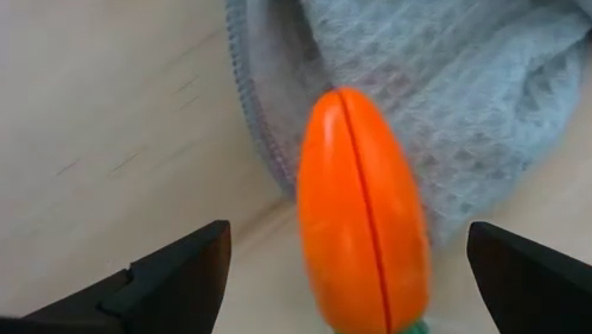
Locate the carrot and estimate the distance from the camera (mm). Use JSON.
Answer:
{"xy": [362, 238], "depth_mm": 108}

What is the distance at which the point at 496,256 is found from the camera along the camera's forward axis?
89 mm

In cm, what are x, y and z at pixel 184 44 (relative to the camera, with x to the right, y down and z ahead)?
(-4.0, -4.4, 14.2)

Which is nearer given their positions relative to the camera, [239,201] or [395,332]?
[395,332]

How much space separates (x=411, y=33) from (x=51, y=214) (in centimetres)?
14.9

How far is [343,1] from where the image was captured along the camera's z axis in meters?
0.109

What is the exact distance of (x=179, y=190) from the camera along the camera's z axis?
0.501 ft

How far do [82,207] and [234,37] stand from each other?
3.59 inches

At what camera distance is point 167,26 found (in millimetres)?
141

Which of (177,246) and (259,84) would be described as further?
(259,84)

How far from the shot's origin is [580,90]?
0.144 metres

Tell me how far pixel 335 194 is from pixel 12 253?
136 millimetres

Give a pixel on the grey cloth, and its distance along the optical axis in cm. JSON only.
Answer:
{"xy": [432, 60], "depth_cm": 11.9}

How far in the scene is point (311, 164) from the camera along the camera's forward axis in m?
0.111

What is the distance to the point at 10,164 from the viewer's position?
15.1 cm

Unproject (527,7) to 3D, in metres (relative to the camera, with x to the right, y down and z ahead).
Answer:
(0.070, -0.048, 0.112)

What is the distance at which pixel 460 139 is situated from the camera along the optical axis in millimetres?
124

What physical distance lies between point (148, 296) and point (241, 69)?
82mm
